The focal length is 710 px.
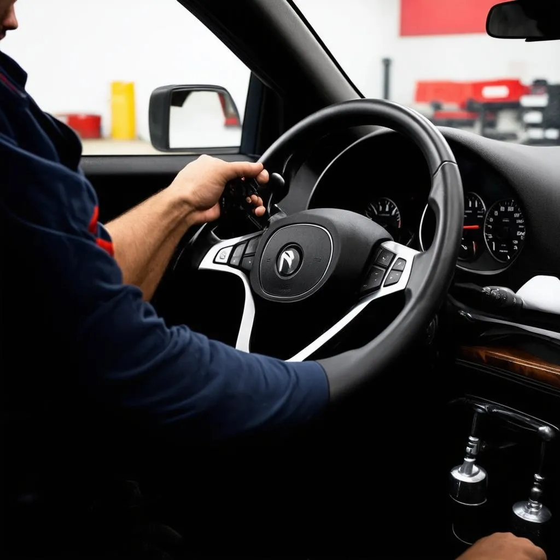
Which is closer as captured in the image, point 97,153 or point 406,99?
point 97,153

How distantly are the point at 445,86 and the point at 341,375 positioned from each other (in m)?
15.0

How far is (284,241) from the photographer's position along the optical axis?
1244 millimetres

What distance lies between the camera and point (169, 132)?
2121 mm

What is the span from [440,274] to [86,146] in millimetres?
1341

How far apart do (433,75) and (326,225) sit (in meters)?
15.3

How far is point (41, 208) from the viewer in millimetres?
685

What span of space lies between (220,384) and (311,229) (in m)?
0.49

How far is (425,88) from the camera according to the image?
50.2 ft

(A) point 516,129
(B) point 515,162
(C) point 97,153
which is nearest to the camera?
(B) point 515,162

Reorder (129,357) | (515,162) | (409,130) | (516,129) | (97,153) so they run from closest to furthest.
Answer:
(129,357) < (409,130) < (515,162) < (97,153) < (516,129)

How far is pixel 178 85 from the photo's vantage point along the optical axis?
208cm

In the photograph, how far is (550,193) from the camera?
1.45 meters

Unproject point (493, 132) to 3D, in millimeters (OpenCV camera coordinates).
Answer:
(3406, -2366, 11352)

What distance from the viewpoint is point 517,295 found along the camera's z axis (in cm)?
140

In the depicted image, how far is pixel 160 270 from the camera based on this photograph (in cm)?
134

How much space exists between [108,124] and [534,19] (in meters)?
3.17

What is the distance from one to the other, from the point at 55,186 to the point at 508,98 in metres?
13.5

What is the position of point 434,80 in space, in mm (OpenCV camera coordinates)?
(3322, -4298, 15266)

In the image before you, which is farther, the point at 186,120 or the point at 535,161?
the point at 186,120

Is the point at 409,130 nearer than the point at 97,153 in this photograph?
Yes

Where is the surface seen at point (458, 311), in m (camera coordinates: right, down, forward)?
(0.36, 0.07, 1.45)

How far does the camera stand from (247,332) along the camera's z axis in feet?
4.06
